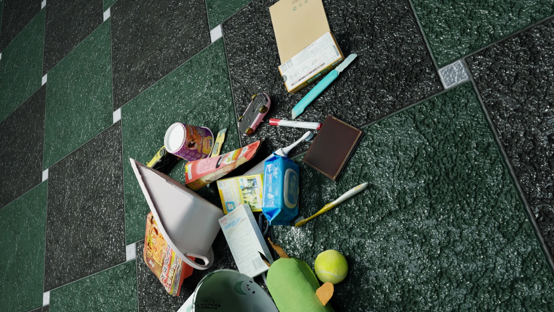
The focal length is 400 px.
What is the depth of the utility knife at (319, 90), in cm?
91.1
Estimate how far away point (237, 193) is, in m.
0.93
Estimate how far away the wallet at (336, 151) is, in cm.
86.0
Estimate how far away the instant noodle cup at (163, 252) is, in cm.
102.2
